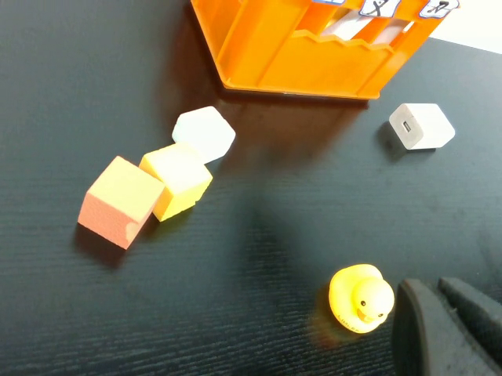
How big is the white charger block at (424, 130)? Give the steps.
Actual size ≈ 6.0 cm
Endpoints: (406, 103), (436, 147)
Size in the image = sqrt((436 - 406)^2 + (147 - 103)^2) = 53 px
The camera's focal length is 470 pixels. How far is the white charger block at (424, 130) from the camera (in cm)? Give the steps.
Depth = focal length * actual size / size in the image = 470 * 6.0 / 53 = 53.2 cm
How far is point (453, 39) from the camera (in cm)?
78.1
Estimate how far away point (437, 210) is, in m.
0.494
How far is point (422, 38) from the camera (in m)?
0.487
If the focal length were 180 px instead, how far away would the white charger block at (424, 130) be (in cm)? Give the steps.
Depth = focal length * actual size / size in the image = 180 * 6.0 / 53 = 20.4 cm
